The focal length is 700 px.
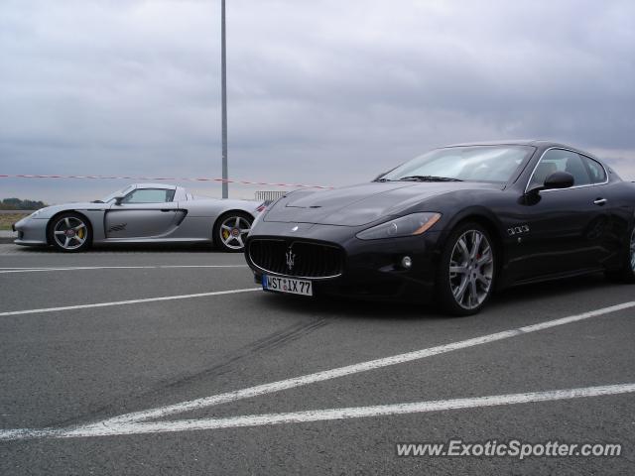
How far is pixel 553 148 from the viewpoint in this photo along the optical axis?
652cm

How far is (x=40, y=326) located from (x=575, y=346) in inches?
141

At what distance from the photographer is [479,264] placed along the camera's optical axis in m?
5.48

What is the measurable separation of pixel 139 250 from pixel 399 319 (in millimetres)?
7956

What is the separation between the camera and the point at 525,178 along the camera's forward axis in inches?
236

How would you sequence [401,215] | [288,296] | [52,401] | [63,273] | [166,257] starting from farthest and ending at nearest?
[166,257]
[63,273]
[288,296]
[401,215]
[52,401]

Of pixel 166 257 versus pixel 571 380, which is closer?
pixel 571 380

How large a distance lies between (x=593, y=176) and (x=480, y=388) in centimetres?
417

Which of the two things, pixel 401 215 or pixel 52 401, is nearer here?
pixel 52 401

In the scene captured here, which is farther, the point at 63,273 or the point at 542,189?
the point at 63,273

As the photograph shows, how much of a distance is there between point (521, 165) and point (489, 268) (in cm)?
111

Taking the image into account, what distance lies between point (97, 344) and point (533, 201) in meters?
3.64

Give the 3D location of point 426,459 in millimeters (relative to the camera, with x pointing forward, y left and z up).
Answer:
(2594, -400, -817)

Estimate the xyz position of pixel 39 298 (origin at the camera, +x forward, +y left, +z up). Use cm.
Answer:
(616, 244, -53)

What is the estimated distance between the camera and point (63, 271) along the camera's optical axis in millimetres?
8258

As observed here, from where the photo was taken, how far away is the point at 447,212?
17.1 ft

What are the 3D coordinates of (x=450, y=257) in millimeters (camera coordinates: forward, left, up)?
(5211, -988, -143)

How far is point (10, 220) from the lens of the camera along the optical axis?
20.0m

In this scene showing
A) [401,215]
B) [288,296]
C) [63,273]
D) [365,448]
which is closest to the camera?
[365,448]

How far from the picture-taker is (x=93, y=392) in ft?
11.1

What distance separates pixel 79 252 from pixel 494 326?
832 cm

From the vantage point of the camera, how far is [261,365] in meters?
3.86

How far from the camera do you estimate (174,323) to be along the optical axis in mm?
5035
